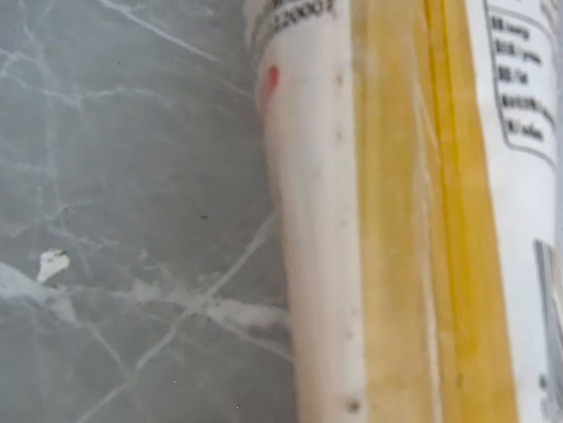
> Point x=456, y=27: more than 0.05 metres from the lens or not?
yep
> Is point x=42, y=258 in excess of 0.3 metres from the lens?
nope
> Checking: how far is point x=180, y=412 from my camera right now?
0.150 metres
> Length of the straight line joining point x=182, y=331 and point x=456, y=27?
0.100 metres
> How far back from the lens is point x=201, y=167?
0.160 metres
> Where along the depth axis is point x=98, y=61, counting from the camera?
0.167 metres
> What distance is there between point x=180, y=412 and point x=221, y=156?
0.060 metres
